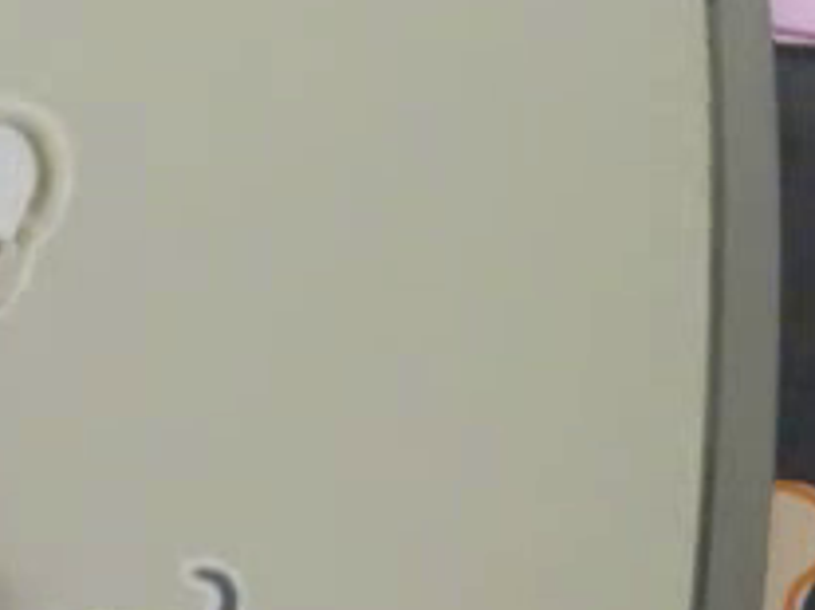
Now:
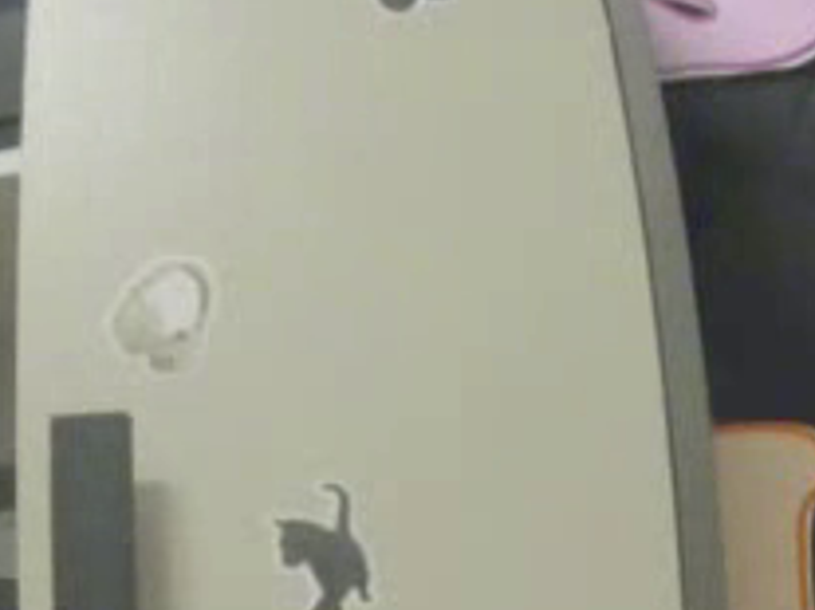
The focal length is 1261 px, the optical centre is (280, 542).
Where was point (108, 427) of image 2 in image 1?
out of view
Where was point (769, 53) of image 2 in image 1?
out of view
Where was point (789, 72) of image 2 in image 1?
out of view
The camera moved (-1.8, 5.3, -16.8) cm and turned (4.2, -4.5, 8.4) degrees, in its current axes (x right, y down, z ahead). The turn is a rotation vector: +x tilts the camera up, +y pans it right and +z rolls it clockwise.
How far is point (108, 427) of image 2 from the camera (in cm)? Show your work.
Match in image 1: out of view, so can't triangulate
Estimated depth ≈ 47.8 cm
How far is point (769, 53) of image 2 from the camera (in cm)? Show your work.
Match in image 1: out of view, so can't triangulate
Estimated depth ≈ 80.8 cm
